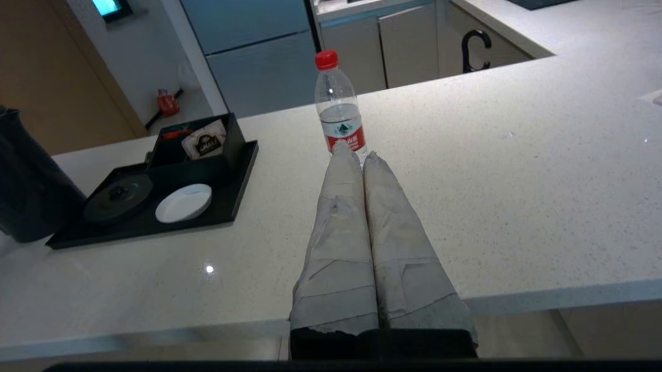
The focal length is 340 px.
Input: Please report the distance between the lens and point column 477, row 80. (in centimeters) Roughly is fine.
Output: 77 cm
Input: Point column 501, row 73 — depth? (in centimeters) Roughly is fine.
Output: 77 cm
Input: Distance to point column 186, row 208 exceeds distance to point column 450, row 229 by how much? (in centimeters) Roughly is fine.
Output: 14 cm
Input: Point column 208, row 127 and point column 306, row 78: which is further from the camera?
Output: point column 306, row 78
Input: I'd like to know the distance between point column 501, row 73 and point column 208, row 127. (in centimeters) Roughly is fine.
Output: 66 cm
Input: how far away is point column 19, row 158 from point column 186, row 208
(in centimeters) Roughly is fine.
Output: 31 cm
